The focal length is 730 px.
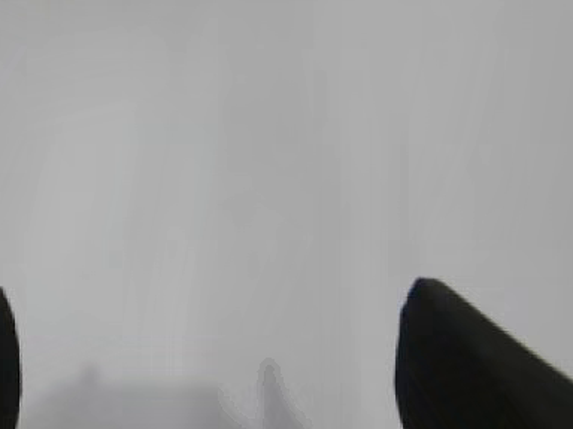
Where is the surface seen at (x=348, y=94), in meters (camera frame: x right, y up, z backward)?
(0.029, 0.057, -0.346)

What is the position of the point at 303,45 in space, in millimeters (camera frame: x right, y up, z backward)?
(8, 84, -360)

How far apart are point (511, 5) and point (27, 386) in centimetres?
30.0

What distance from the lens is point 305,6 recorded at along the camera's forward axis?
375mm

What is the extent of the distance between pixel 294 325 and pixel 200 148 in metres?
0.09

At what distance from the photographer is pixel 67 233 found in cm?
29.1

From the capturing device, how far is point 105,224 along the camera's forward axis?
295 millimetres

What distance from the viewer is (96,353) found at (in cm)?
26.6

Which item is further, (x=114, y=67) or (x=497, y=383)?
(x=114, y=67)

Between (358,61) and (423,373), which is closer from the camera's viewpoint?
(423,373)

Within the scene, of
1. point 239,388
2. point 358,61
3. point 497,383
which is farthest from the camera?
point 358,61

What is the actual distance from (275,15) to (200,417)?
8.15 inches

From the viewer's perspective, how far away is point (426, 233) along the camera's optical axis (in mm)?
310

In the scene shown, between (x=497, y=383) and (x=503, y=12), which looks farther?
(x=503, y=12)

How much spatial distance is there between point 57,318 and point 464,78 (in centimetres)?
21.9

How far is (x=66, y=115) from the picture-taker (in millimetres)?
323

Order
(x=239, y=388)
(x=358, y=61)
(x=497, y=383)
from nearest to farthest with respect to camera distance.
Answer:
(x=497, y=383)
(x=239, y=388)
(x=358, y=61)

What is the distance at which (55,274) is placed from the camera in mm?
281

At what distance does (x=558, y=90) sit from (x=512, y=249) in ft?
0.32

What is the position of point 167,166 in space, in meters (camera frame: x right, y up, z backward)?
(-0.051, 0.021, -0.314)

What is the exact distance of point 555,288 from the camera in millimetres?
303

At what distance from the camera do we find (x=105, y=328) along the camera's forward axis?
27.2 centimetres

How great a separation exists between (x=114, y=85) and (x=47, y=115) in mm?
34
